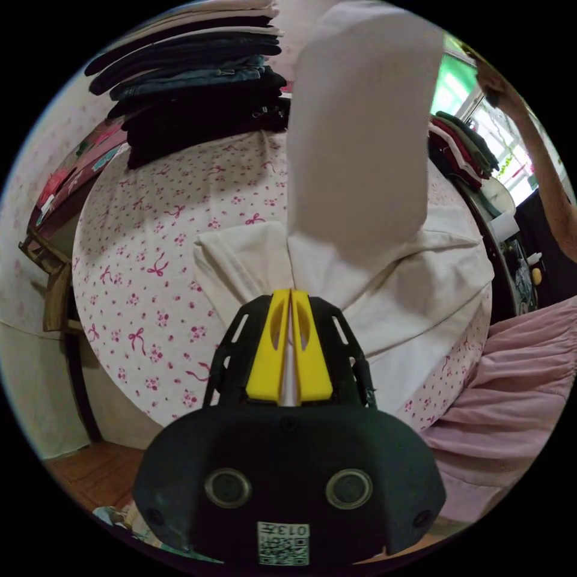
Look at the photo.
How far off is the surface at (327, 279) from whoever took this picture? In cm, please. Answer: Approximately 20.2 cm.
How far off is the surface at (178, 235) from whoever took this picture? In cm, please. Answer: Approximately 19.7 cm.
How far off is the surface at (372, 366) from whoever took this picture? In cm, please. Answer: Approximately 18.1 cm.
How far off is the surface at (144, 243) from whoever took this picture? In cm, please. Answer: Approximately 18.5 cm.
